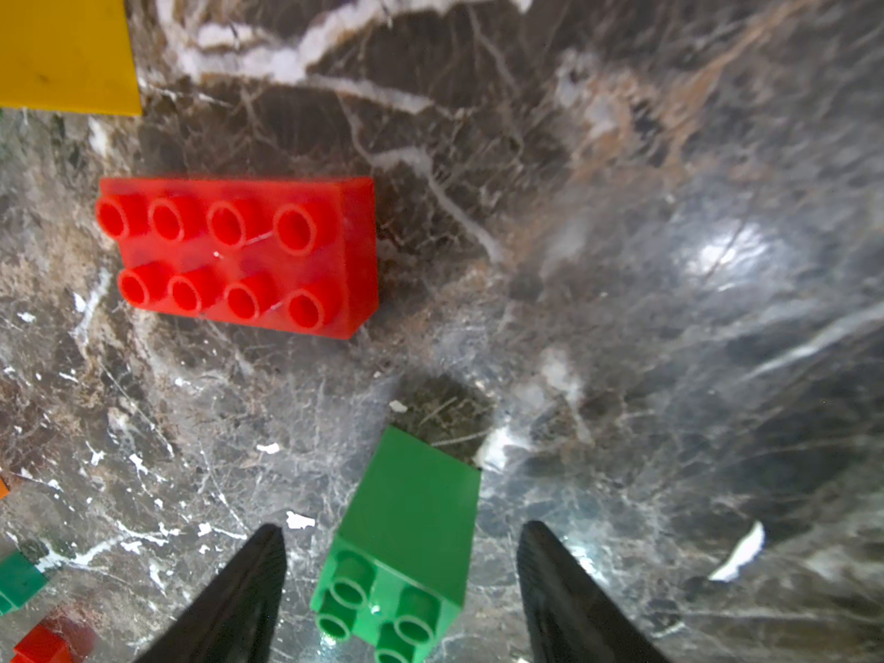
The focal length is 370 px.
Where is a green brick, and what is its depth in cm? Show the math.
Pixel: (391, 588)
Opposite edges: (341, 523), (466, 583)
Size in pixels = sqrt((466 - 341)^2 + (583 - 523)^2) = 139 px
Actual size: about 3.1 cm
Distance from the camera = focal length * actual size / size in pixels = 370 * 3.1 / 139 = 8.3 cm
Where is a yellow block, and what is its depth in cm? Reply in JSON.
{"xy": [19, 53], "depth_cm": 7.8}
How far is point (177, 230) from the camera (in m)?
0.086
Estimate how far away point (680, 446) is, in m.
0.092
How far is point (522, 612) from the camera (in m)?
0.132
